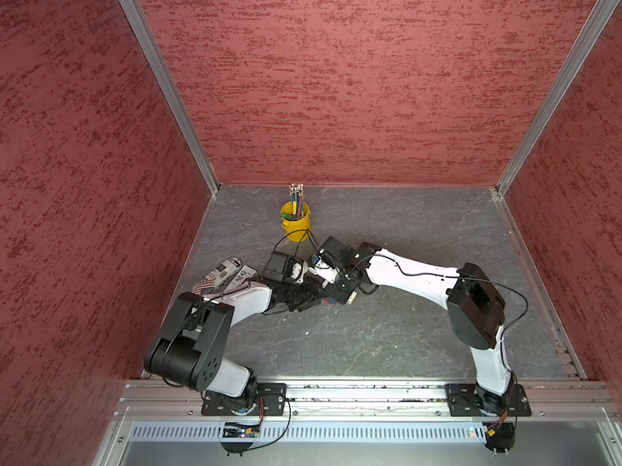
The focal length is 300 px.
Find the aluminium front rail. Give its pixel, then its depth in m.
(308, 401), 0.769 m
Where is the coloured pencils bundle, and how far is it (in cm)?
(297, 196), 97.7 cm
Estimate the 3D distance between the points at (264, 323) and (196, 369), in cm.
46.0
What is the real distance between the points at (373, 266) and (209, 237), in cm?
71.5
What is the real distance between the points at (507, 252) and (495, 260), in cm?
6.3
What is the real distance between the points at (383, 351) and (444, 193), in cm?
67.5
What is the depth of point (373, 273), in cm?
60.9
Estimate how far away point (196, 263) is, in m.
1.006
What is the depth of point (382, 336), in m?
0.860
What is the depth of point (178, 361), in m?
0.439
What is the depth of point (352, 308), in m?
0.911
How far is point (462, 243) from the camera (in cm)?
107.1
